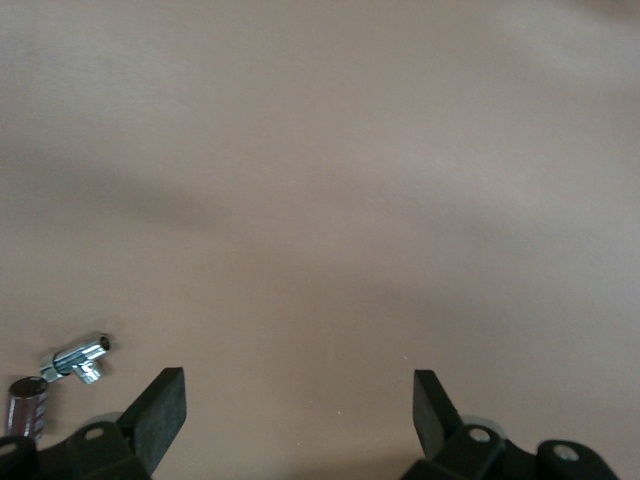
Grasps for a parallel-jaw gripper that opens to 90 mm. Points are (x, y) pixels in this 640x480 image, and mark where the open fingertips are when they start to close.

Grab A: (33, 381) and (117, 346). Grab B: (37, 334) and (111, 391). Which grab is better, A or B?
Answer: B

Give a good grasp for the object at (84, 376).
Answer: [[65, 336], [98, 385]]

